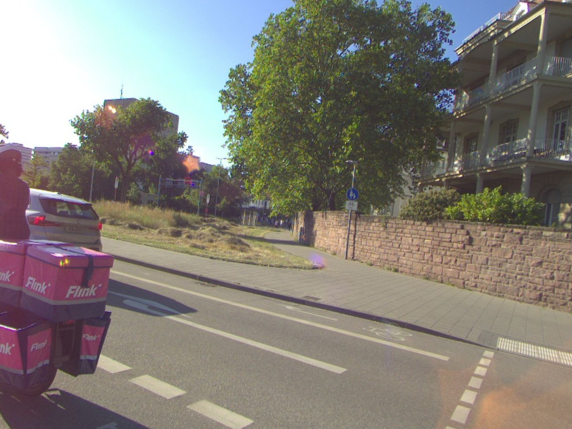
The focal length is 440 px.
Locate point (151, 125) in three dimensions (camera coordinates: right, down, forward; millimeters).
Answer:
(-12623, -7996, 39990)

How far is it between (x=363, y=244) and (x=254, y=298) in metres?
12.4

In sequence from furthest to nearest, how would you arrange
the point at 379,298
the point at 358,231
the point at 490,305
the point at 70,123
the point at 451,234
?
the point at 70,123, the point at 358,231, the point at 451,234, the point at 490,305, the point at 379,298

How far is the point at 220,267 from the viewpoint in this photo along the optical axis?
12.9 meters

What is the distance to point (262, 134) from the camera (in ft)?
92.7

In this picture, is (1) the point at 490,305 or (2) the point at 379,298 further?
(1) the point at 490,305

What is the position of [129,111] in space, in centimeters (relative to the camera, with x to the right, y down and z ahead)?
(-1487, -942, 4048)

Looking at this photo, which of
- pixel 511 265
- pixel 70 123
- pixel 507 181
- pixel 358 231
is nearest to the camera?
pixel 511 265

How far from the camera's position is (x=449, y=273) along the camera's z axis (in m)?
16.4

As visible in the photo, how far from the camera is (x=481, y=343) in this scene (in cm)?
818

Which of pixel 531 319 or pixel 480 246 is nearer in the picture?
pixel 531 319

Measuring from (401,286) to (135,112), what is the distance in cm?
3258

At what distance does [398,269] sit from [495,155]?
14680 mm

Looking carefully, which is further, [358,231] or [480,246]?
[358,231]

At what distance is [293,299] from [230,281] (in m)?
1.87

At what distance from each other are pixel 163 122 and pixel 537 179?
1171 inches

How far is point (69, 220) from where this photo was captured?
314 inches

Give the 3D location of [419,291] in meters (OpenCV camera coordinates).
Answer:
(3.91, 2.19, 13.56)

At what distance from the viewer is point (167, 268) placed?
37.9 ft

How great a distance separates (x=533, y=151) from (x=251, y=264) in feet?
61.2

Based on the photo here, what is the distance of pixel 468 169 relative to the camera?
102 feet

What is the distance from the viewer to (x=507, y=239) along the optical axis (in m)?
14.8

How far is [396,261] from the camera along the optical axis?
1879 centimetres
